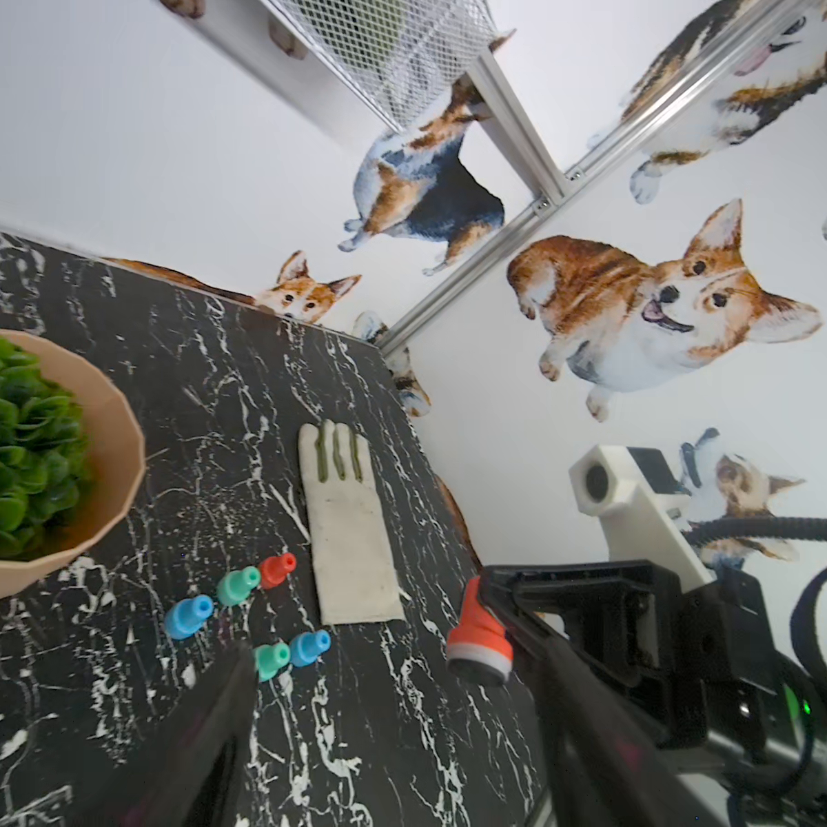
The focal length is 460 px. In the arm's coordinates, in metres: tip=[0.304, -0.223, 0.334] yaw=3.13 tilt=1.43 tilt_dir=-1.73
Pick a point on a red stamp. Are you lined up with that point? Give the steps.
Red stamp: pixel (478, 641)
Going straight down, the gripper lands: left of the picture
Error right in the picture ~ 0.094 m
Error up in the picture ~ 0.052 m
Picture right, in the arm's axes = (cos(yaw), sin(yaw)) = (cos(3.13), sin(3.13)) = (-1.000, 0.012)
Picture up, in the arm's axes = (-sin(yaw), cos(yaw)) = (-0.012, -1.000)
Move = error right * picture right + error up * picture up = 0.094 * (-1.000, 0.012) + 0.052 * (-0.012, -1.000) = (-0.095, -0.051) m
Goal = tip + move = (0.304, -0.223) + (-0.095, -0.051) = (0.209, -0.274) m
Length of the move = sqrt((-0.095)**2 + (-0.051)**2) = 0.108 m
Lined up (within 0.02 m)? 0.108 >= 0.02, so no
